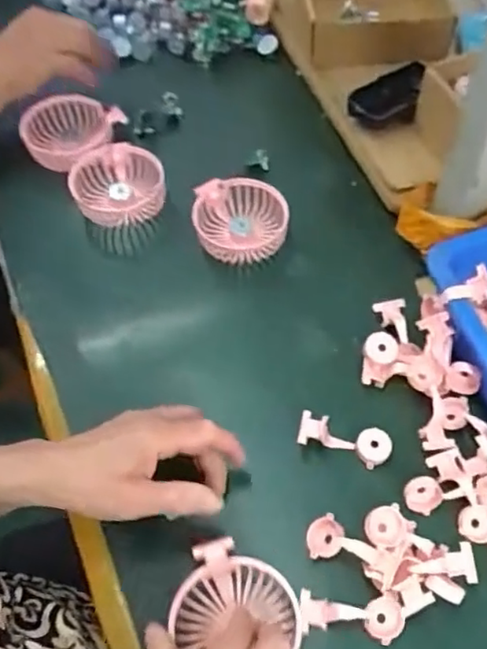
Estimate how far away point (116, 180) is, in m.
0.617
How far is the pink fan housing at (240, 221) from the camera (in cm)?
62.0
